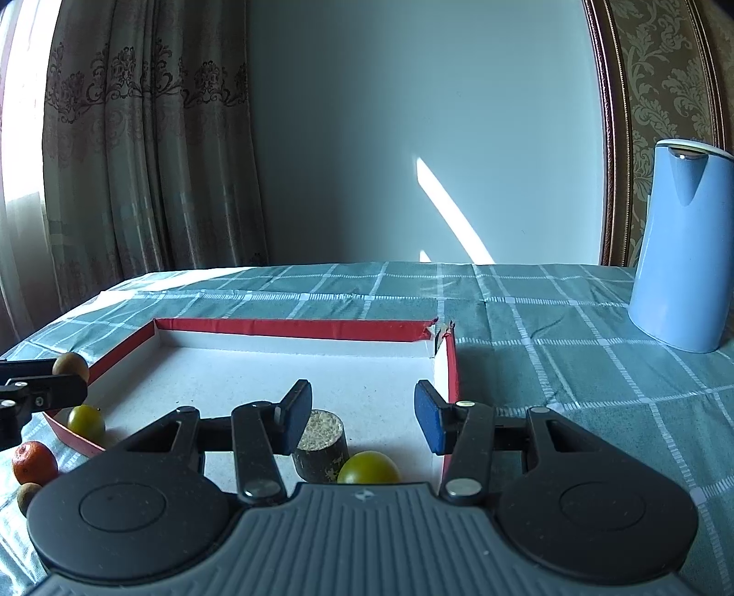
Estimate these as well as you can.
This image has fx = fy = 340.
Can you measure the spot at (319, 431) to the spot at (430, 312) (inches)? Format: JSON
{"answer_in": 9.7}
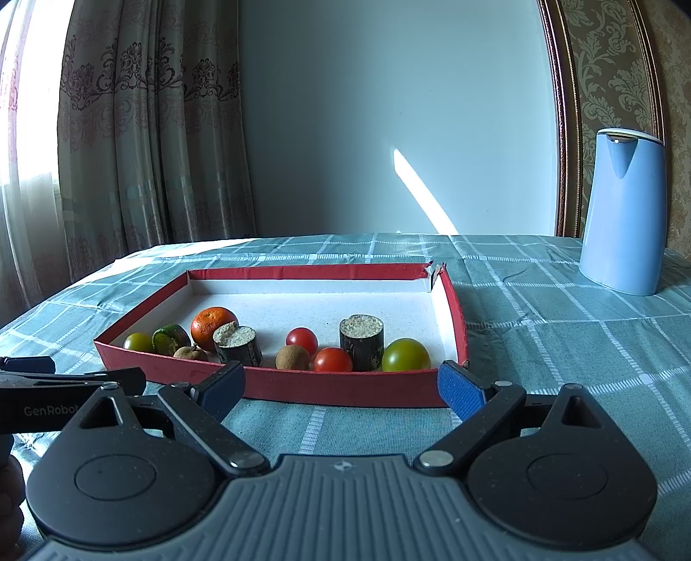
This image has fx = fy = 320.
Can you measure the spot at (576, 381) to the spot at (223, 112) (inches)? Format: JSON
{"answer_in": 57.5}
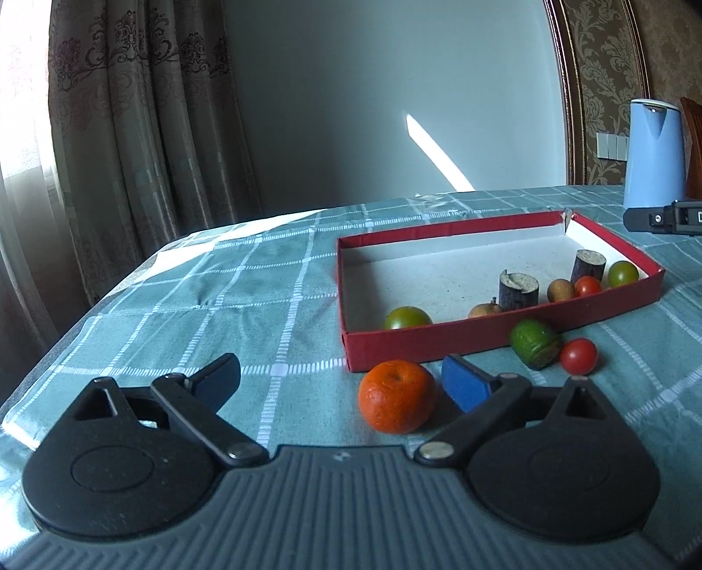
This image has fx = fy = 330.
Can you measure the spot at (593, 392) to the spot at (482, 23) (inches)? Format: JSON
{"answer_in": 49.9}
